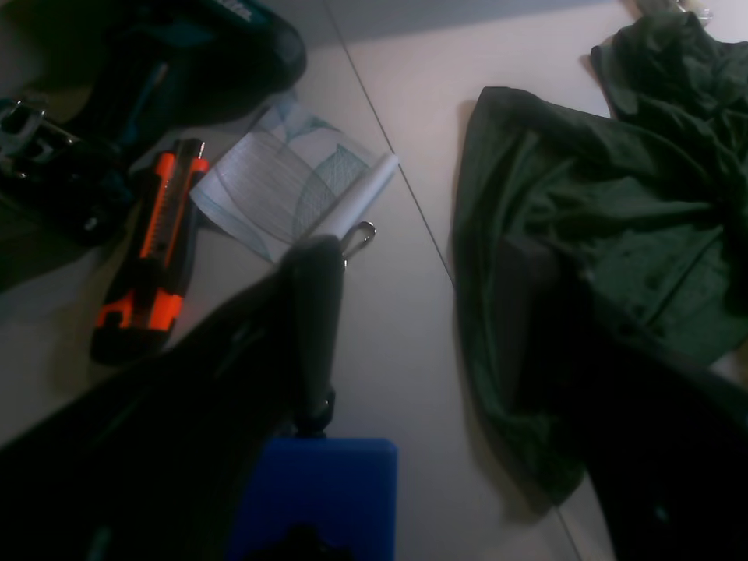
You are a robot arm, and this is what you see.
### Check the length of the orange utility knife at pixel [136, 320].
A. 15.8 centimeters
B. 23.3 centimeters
A.

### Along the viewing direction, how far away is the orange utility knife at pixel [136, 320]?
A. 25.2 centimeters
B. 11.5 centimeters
A.

